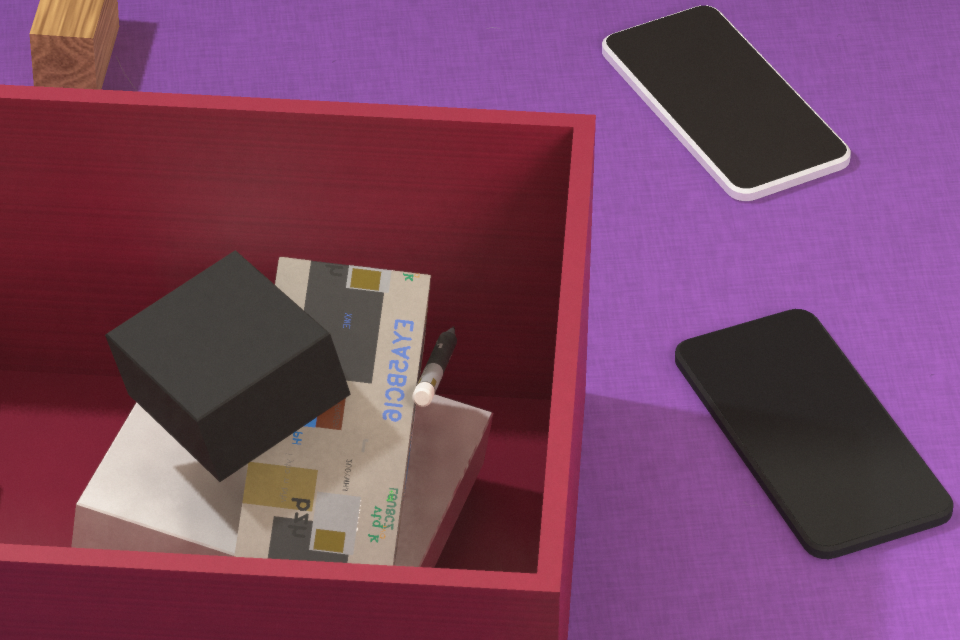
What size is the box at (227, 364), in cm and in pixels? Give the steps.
Real size: about 8.3 cm
Opposite edges: (151, 416), (305, 312)
Size in pixels = sqrt((305 - 151)^2 + (416 - 312)^2) = 186 px
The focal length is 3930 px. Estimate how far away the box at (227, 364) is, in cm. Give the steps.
Distance = focal length * real size / size in pixels = 3930 * 8.3 / 186 = 175.4 cm
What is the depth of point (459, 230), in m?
1.803
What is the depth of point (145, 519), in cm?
171.1
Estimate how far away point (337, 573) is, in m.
1.547
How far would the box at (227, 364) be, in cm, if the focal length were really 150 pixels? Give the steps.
Distance = focal length * real size / size in pixels = 150 * 8.3 / 186 = 6.7 cm
